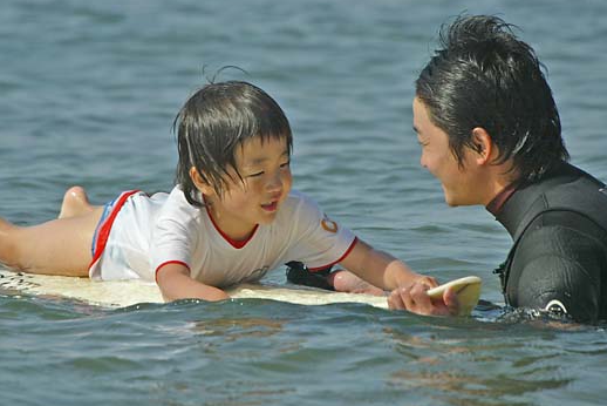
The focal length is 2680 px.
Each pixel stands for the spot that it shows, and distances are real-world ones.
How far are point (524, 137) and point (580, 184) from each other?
31 cm

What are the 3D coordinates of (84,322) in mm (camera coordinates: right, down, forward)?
(-863, 470, 10588)

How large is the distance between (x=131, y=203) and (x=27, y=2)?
1827cm

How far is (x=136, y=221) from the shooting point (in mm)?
11625

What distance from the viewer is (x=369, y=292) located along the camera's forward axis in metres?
11.5

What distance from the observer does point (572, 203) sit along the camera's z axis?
31.1ft

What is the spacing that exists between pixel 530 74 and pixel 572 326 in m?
0.96

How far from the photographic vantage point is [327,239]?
11.5m

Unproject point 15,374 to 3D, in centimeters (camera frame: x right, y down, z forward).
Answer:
(-101, 60, 941)

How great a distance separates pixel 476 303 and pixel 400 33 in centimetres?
1795

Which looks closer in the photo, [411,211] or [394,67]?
[411,211]

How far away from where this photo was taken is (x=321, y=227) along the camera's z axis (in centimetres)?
1143

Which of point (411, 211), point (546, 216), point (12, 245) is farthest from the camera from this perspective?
point (411, 211)

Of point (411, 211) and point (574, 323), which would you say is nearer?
point (574, 323)

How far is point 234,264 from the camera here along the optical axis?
11.3 meters

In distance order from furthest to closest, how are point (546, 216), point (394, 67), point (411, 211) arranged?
point (394, 67) > point (411, 211) > point (546, 216)

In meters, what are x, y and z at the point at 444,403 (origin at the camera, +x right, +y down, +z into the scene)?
(0.46, 0.66, 8.84)

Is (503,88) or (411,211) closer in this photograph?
(503,88)

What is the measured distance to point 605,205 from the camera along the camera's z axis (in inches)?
376

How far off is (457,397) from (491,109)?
134cm

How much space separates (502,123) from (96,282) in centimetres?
262

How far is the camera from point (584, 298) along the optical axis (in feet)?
30.9

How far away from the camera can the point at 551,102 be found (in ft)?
32.7
